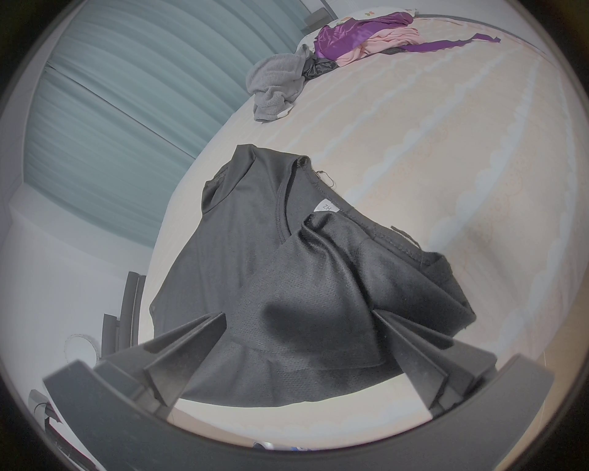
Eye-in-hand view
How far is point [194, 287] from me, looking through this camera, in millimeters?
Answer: 239 millimeters
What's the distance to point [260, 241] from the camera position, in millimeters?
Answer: 175 millimeters
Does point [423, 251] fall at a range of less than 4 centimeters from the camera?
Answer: no
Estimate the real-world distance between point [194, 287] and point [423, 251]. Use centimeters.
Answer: 31 centimeters
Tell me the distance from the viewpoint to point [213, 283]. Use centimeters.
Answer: 21 centimeters
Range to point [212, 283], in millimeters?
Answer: 207 millimeters
